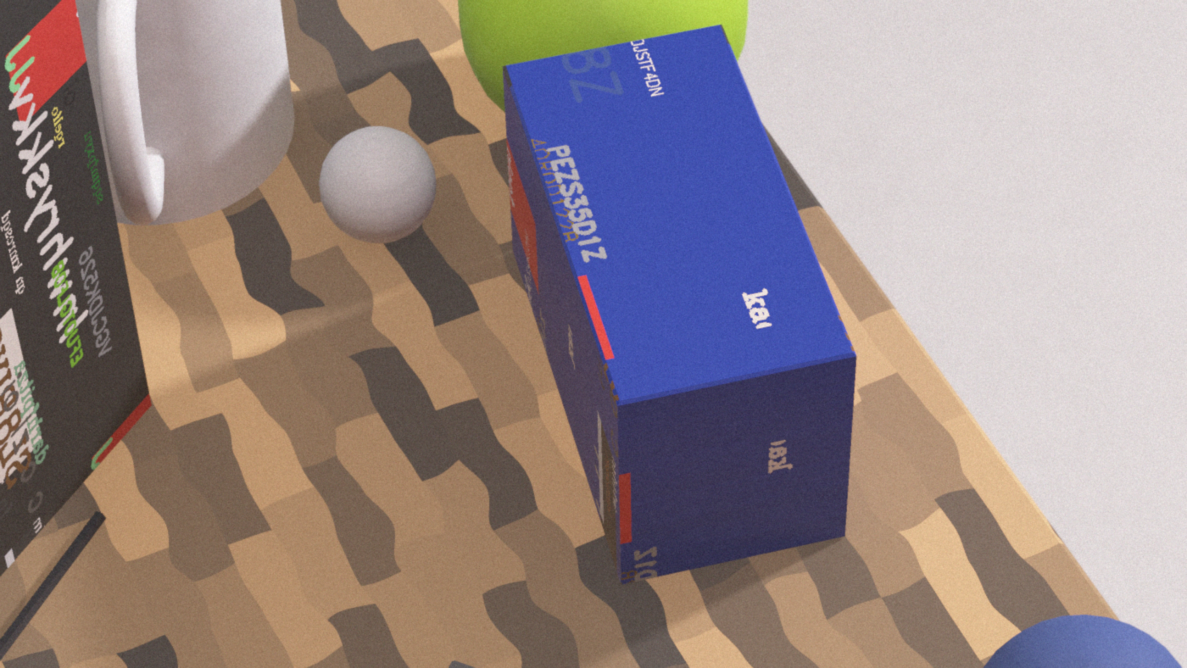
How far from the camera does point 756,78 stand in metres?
2.205

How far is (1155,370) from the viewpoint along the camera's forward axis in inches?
79.94

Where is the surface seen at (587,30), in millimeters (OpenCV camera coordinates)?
(-2, -83, 891)

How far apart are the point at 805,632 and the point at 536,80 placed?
0.528 ft

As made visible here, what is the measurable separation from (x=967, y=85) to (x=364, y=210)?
4.393 ft

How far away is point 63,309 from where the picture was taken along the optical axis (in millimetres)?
824

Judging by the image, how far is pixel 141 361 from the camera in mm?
871

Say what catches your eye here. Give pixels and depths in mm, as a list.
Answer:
- box (678, 303): 809 mm

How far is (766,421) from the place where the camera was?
0.808 meters

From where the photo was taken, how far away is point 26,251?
798 millimetres

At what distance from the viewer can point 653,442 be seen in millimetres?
803

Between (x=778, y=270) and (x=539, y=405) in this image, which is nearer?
(x=778, y=270)

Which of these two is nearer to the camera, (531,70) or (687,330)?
(687,330)

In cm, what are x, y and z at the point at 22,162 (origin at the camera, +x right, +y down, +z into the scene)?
(-13.6, -4.1, 78.0)

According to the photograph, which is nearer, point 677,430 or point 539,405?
point 677,430

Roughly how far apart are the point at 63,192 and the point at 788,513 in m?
0.200

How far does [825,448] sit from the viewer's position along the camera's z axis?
0.822 metres

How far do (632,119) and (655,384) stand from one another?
90 millimetres
